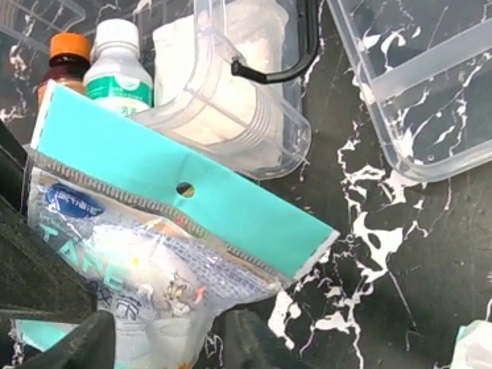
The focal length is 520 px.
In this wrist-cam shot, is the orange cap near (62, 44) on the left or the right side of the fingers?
left
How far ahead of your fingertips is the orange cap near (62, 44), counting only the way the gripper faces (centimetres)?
27.2 centimetres
